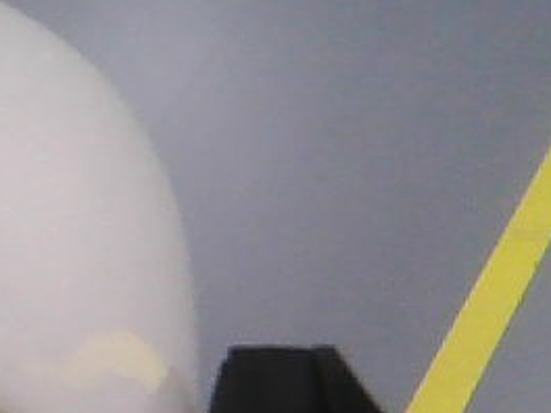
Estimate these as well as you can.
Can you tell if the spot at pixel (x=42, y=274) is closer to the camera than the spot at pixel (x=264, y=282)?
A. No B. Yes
B.
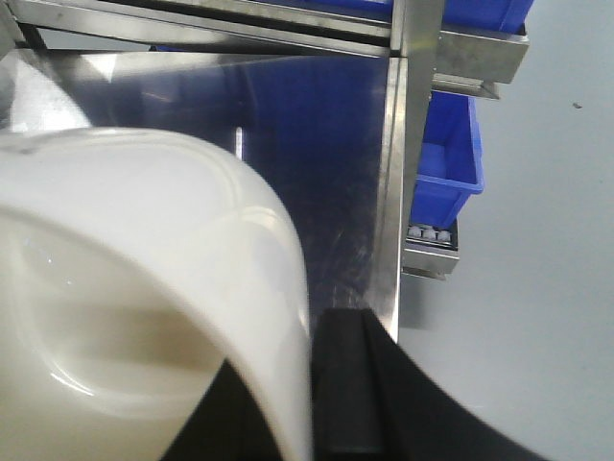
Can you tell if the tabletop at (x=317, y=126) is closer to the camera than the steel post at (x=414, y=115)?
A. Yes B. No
A.
